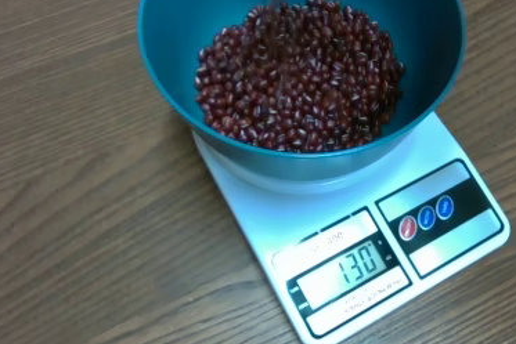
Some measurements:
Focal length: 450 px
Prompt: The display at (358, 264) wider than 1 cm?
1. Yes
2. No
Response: 1

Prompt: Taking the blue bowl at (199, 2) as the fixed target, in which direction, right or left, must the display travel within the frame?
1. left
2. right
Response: 1

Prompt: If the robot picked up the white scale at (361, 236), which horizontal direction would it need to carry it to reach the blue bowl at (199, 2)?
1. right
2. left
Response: 2

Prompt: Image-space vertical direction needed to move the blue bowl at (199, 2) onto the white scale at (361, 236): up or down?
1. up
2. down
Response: 2

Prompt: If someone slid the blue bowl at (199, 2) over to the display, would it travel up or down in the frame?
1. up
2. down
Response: 2

